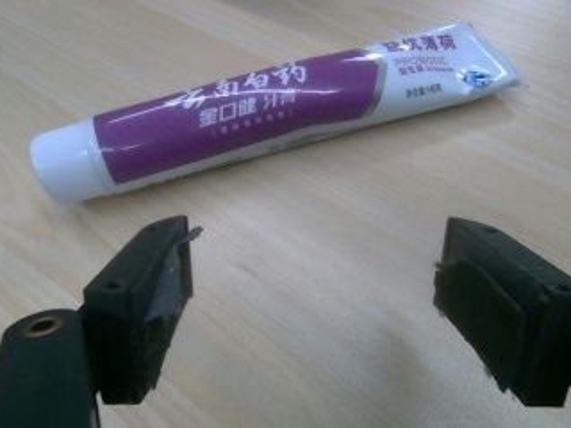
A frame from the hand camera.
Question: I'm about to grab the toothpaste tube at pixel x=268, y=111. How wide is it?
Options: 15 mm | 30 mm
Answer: 30 mm

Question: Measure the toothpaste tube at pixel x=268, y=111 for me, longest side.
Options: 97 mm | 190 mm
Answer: 190 mm

